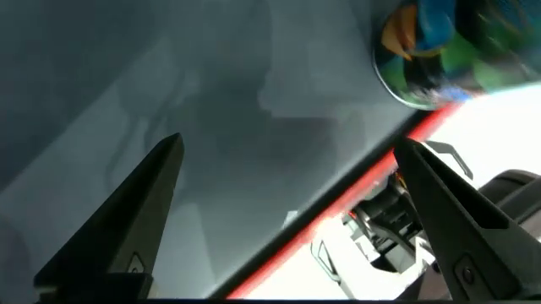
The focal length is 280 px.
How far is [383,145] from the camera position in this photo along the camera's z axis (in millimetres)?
166

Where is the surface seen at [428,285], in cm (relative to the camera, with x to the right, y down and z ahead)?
(17.1, 14.1, 30.2)

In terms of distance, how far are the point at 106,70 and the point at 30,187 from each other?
87mm

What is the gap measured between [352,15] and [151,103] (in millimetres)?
130

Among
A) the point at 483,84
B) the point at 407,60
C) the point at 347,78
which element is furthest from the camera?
the point at 347,78

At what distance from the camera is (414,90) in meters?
0.142

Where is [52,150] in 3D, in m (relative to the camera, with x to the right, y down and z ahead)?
(-0.135, -0.004, 0.169)

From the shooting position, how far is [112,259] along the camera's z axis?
69mm

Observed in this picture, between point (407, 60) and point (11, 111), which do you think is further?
point (11, 111)

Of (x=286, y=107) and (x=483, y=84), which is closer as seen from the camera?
(x=483, y=84)

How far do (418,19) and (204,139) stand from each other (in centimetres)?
12.3

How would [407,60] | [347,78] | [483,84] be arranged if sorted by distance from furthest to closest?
1. [347,78]
2. [407,60]
3. [483,84]

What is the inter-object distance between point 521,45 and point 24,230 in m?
0.258

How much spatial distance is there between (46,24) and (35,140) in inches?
2.77

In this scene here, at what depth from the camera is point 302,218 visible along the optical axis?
0.168 meters

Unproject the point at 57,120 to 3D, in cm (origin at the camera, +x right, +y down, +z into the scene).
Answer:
(-13.1, -2.3, 16.8)

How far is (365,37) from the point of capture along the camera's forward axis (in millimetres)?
161

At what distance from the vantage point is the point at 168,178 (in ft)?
0.356

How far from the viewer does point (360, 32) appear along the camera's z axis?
0.161 meters

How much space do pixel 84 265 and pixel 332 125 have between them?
135 millimetres

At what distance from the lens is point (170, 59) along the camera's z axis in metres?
0.164

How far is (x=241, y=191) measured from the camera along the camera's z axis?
0.167 m
